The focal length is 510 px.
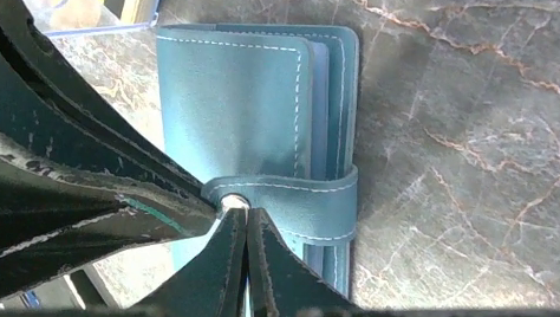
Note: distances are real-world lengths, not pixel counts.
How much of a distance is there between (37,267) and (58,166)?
0.050m

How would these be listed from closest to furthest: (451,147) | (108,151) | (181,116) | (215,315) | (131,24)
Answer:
(215,315)
(108,151)
(451,147)
(181,116)
(131,24)

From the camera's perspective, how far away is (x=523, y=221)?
13.6 cm

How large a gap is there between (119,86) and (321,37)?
12.1cm

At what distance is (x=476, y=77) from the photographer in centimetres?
13.5

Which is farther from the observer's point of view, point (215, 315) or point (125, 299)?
point (125, 299)

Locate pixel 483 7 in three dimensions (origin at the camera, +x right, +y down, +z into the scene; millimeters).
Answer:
(51, -38, 130)

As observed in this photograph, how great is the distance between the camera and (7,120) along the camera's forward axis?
8.5 cm

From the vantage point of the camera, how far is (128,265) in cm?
26.9

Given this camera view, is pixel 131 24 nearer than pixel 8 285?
No

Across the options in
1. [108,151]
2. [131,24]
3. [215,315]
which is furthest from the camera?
[131,24]

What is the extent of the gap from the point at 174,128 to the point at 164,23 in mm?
52

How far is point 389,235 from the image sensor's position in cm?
16.3

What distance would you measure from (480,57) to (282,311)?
9.1cm

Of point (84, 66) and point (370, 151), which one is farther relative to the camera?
point (84, 66)

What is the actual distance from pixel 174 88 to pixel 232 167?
1.36 inches

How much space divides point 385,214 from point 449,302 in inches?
1.25

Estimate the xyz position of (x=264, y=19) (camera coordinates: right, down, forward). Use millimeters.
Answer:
(-6, -47, 174)

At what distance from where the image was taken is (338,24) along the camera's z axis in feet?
0.513

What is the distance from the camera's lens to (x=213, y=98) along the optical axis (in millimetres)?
164

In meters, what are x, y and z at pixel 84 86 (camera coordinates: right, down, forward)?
(-0.047, -0.017, 0.121)

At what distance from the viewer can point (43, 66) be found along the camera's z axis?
0.106m

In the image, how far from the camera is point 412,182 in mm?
153
